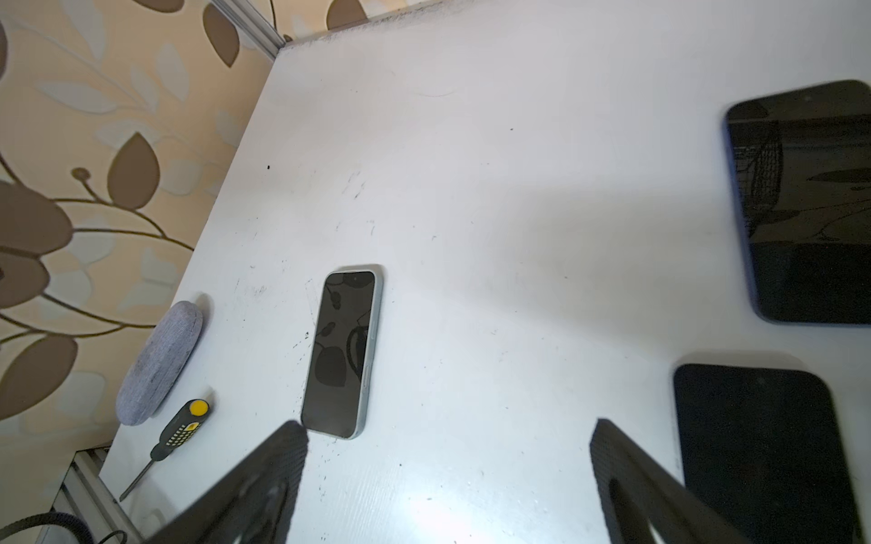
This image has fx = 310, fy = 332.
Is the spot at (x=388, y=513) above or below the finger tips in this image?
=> below
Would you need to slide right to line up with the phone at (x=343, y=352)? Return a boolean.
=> false
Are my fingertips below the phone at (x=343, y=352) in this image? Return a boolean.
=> true
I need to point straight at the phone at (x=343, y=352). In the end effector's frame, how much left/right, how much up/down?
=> left by 0.098 m, down by 0.119 m
